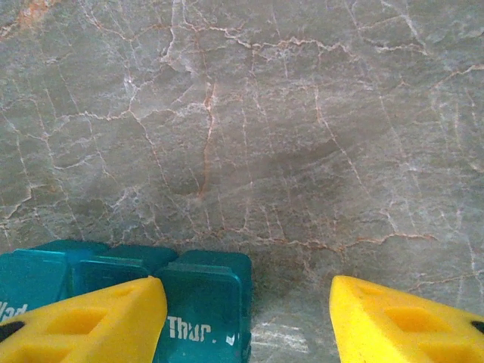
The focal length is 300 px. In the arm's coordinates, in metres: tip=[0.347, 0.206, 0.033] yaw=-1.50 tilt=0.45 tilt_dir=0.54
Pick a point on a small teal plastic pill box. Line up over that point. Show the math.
Small teal plastic pill box: pixel (207, 283)
Spot straight below the gripper: (246, 290)
Offset right in the image ≈ -0.011 m
Offset up in the image ≈ 0.004 m
Image right, in the arm's axes = (cos(yaw), sin(yaw)) = (cos(-1.50), sin(-1.50)) = (0.071, -0.997)
Image up, in the arm's axes = (-sin(yaw), cos(yaw)) = (0.997, 0.071)
Move = offset right × image right + offset up × image up = -0.011 × (0.071, -0.997) + 0.004 × (0.997, 0.071) = (0.003, 0.011) m
Goal = tip + move = (0.347, 0.206) + (0.003, 0.011) = (0.350, 0.217) m
Length of the move = √(0.003² + 0.011²) = 0.011 m
Lined up before moving (within 0.02 m)? 0.011 < 0.02, so yes
